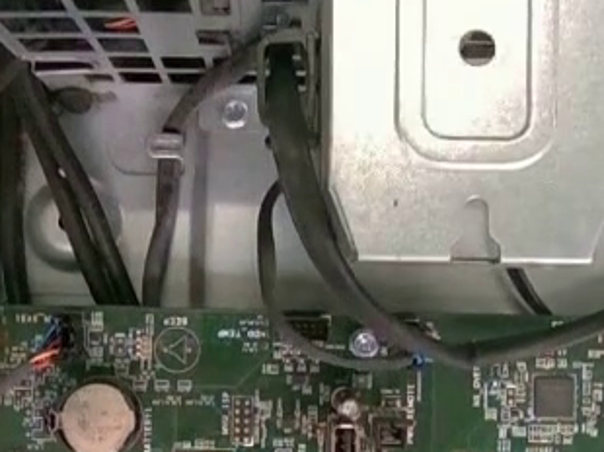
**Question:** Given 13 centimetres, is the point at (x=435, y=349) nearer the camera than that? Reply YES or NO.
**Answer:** NO

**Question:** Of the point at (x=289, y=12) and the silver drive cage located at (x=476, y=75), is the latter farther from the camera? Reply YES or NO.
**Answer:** NO

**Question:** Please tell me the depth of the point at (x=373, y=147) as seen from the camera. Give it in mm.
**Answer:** 130 millimetres from the camera.

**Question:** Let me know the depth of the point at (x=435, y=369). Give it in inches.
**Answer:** Somewhere near 8.2 inches.

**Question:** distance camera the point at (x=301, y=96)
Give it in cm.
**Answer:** Approximately 15.1 centimetres.

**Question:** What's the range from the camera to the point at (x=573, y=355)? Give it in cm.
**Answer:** 21.1 centimetres from the camera.

